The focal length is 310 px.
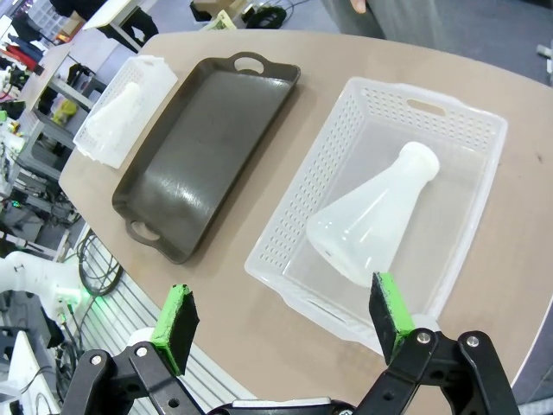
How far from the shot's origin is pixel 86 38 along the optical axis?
177.30 inches

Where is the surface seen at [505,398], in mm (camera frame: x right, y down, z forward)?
(65, 52, 61)

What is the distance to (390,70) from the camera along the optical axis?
1.488ft

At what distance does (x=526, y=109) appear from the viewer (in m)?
0.334

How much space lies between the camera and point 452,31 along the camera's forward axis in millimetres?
1405

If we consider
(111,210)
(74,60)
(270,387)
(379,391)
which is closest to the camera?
(379,391)

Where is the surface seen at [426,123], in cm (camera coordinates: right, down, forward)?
(19.7, -12.1, 37.3)

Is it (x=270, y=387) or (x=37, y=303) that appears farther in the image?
(x=37, y=303)

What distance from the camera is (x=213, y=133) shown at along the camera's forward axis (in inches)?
22.33

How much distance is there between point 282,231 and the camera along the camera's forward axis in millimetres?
384

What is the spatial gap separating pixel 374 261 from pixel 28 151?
2.466 m

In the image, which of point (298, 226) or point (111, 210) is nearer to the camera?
point (298, 226)

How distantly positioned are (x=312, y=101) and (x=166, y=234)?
340 mm

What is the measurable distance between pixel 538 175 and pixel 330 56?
399 mm

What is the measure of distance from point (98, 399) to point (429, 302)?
0.345 metres

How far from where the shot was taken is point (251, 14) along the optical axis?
205.6 centimetres

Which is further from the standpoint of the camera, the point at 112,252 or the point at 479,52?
the point at 479,52

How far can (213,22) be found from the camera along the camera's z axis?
177.4 centimetres

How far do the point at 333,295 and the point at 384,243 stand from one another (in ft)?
0.355

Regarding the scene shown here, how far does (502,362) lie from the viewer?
26.3 centimetres

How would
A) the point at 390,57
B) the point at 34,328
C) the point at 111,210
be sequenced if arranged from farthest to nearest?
1. the point at 34,328
2. the point at 111,210
3. the point at 390,57

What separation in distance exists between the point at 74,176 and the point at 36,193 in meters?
2.227

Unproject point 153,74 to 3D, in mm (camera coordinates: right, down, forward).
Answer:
(-285, -321, 634)
